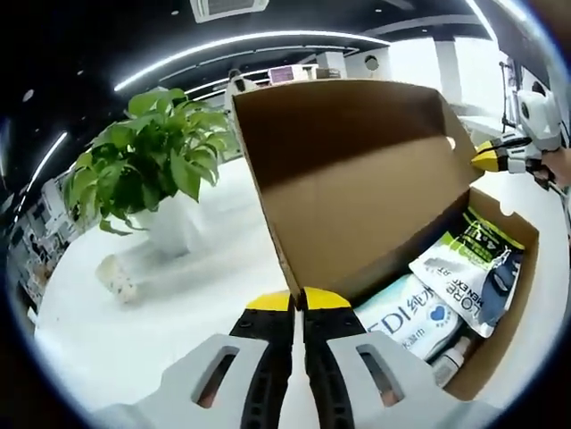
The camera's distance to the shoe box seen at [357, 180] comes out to 6.6 inches.
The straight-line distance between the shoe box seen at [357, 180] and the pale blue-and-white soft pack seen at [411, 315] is 5.2 inches.
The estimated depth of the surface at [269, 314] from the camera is 3.1 inches.
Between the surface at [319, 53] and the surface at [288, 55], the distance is 45.9 inches.
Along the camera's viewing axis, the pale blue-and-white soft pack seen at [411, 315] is 4.6 inches out.
